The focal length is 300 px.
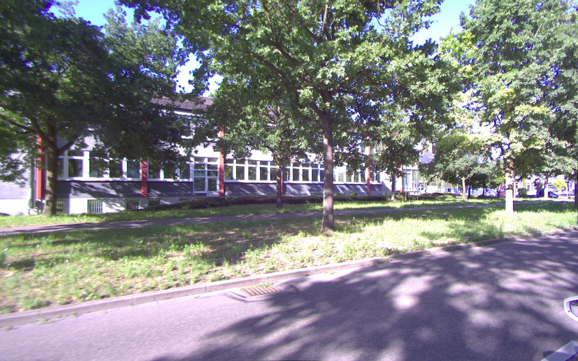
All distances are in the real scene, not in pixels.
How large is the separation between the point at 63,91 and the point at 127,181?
9.89m

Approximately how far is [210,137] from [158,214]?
524 cm

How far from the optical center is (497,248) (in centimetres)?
748

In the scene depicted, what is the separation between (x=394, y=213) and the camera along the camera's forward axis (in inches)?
606

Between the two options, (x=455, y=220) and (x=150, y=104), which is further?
(x=150, y=104)

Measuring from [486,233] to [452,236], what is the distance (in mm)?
1551

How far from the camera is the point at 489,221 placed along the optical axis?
436 inches

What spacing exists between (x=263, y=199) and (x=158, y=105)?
10.9 meters

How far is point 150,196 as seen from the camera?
2275 centimetres

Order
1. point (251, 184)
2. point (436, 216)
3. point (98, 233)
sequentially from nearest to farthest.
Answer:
point (98, 233) → point (436, 216) → point (251, 184)

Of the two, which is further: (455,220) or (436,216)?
(436,216)

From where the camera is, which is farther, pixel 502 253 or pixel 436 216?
pixel 436 216

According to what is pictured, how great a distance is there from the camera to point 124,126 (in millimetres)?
11286

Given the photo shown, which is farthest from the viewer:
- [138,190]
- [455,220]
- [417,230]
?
[138,190]

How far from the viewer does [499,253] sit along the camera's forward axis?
691 centimetres

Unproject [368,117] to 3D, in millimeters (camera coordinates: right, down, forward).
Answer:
(3439, -2808, 13224)

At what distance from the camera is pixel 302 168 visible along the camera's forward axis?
3665 centimetres

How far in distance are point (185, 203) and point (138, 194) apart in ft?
17.6

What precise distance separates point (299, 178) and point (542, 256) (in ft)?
79.4

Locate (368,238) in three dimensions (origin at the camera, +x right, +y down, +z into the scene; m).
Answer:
(1.96, 1.35, 7.51)

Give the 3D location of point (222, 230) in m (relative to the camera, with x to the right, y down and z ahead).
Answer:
(-2.13, 1.43, 9.24)

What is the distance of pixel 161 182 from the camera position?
23.1 meters

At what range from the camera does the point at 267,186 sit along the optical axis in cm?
2813
